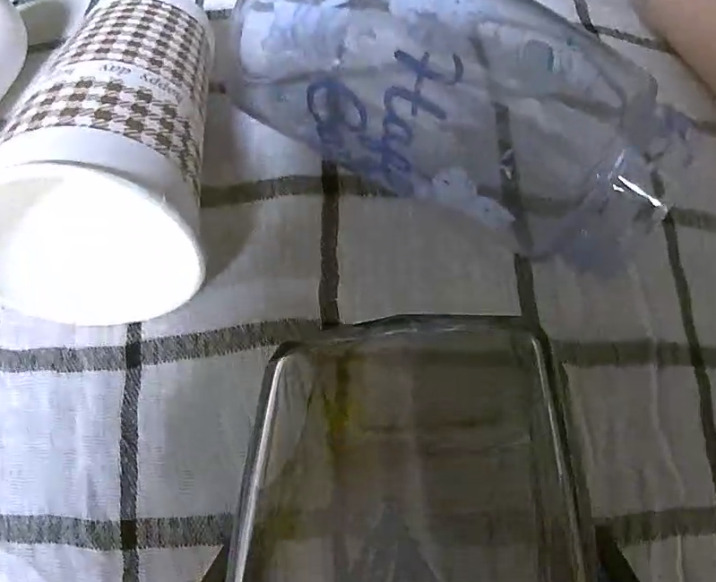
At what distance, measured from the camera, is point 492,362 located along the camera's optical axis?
0.10 m

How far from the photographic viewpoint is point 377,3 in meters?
0.12

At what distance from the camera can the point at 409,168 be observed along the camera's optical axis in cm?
13.8

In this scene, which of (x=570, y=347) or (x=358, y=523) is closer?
(x=358, y=523)

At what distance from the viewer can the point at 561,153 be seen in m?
0.12

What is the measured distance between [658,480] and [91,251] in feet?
0.57

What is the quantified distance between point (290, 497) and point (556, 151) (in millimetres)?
94

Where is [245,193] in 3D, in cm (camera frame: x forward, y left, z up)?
(18.1, 3.8, 3.3)

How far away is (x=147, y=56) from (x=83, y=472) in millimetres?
120

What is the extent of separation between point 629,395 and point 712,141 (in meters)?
0.13

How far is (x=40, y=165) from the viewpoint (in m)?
0.10

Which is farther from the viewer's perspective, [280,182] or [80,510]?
[280,182]

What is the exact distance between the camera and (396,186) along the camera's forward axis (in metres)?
0.15

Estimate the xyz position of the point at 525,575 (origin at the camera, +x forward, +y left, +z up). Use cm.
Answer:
(7.6, -2.6, -4.5)

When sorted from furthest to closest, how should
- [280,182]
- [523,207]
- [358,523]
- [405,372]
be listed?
[280,182] → [523,207] → [405,372] → [358,523]

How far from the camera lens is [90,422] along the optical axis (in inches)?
5.92

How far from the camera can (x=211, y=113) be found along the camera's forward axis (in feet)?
0.64
